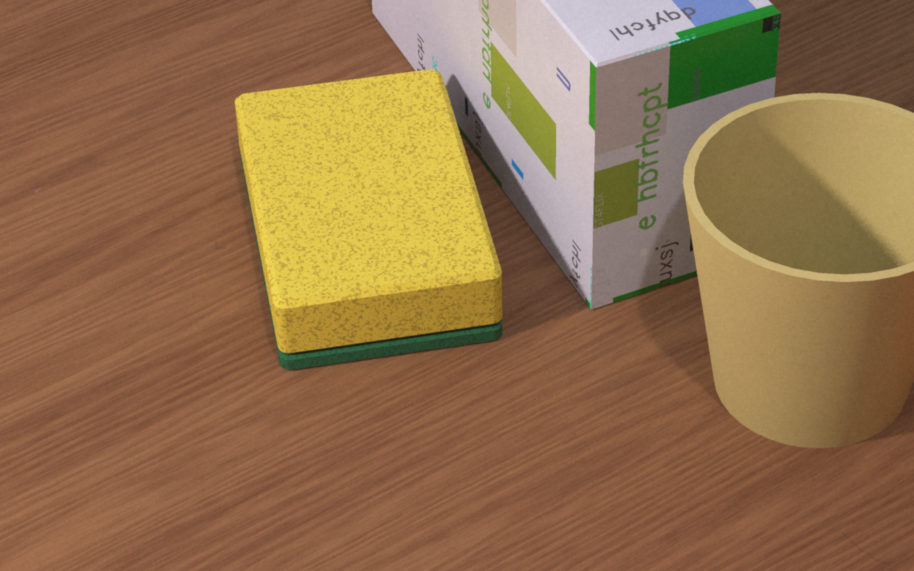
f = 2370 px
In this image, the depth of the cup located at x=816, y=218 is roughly 708 mm.
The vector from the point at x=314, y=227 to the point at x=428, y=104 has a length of 69 mm.
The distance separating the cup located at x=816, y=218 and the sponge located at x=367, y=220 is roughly 136 mm.
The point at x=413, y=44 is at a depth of 819 mm.
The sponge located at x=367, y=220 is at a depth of 725 mm.
